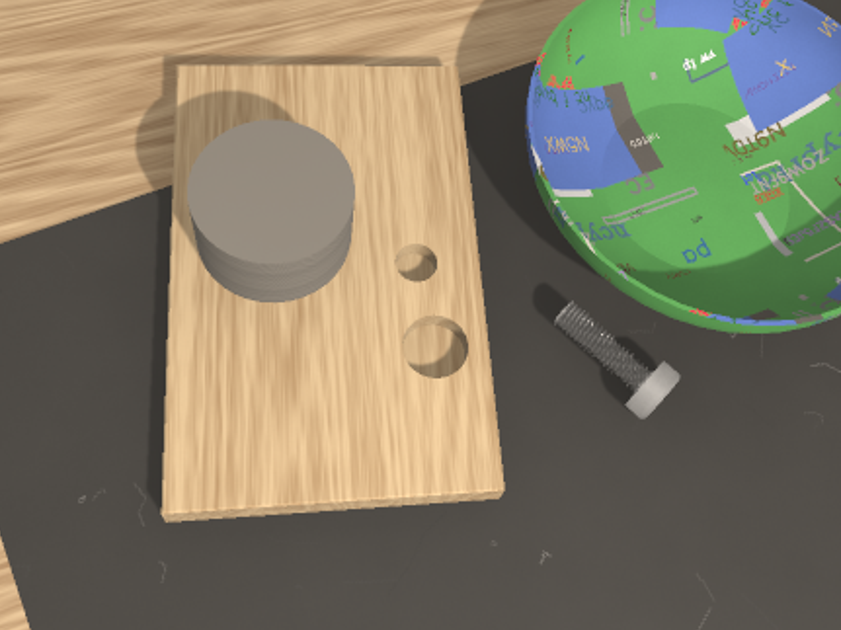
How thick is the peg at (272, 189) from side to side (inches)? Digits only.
1.6
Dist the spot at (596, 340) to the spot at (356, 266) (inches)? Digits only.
2.6
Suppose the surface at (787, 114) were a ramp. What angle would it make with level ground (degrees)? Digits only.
31
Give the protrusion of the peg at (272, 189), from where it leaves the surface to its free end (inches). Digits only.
0.9
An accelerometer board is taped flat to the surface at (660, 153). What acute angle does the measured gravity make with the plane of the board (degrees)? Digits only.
90
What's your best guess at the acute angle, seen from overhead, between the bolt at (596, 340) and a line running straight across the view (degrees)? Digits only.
43
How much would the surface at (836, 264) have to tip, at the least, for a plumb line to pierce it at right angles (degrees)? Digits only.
38
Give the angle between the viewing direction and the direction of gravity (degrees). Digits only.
23
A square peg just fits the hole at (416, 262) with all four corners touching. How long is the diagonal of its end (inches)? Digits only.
0.4
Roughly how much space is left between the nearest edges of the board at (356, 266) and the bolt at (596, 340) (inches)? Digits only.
0.7
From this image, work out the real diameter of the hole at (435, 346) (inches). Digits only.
0.7
